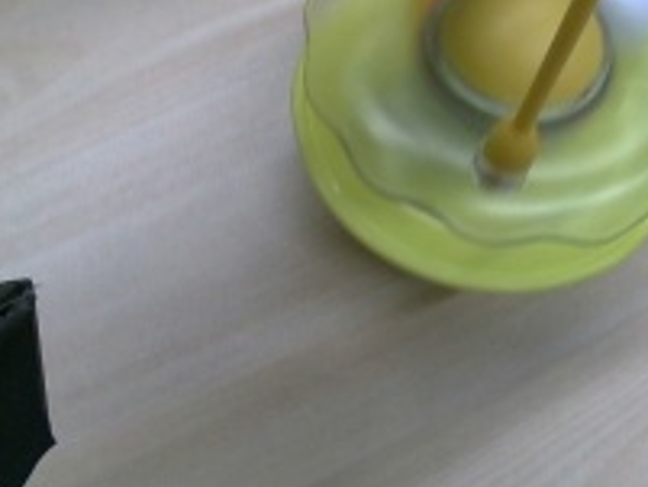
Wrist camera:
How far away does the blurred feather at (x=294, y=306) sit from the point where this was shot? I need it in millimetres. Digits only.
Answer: Blurred feather not visible
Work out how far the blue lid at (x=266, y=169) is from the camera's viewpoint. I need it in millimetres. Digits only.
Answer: Not in this picture
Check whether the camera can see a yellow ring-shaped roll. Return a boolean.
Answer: False
